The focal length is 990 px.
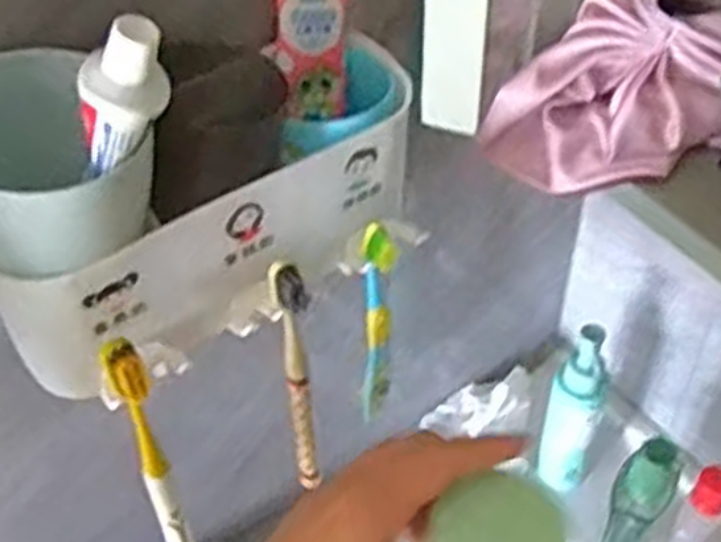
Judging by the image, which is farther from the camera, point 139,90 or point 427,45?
point 139,90

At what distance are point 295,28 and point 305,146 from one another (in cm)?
6.0

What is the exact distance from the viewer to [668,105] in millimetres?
483

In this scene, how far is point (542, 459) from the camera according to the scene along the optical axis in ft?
2.42

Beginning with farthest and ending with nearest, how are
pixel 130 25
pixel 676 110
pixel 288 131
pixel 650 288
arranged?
pixel 650 288 → pixel 676 110 → pixel 288 131 → pixel 130 25

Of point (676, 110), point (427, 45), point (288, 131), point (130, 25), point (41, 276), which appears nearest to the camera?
point (427, 45)

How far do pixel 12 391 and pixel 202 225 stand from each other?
0.17 metres

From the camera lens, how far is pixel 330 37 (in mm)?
462

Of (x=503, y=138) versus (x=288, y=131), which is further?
(x=503, y=138)

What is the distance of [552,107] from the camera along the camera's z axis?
1.692 feet

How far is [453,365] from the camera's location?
2.609ft

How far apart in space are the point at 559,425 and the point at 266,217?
35.6 cm

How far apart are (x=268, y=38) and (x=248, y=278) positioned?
11.1 cm

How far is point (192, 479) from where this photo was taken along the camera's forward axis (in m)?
0.65

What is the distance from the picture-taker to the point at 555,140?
1.663 feet

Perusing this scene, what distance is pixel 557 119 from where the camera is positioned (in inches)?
20.48

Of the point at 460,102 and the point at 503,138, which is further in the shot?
the point at 503,138

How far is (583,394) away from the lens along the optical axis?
2.199 ft

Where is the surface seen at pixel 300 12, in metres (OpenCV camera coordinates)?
(-0.027, -0.116, 0.451)

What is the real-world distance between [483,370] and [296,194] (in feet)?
1.33

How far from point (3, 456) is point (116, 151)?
251mm

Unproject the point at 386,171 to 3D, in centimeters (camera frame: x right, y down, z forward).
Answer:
(1.2, -4.6, 46.2)

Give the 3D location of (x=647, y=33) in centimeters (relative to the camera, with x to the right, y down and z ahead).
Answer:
(14.2, -11.7, 48.7)
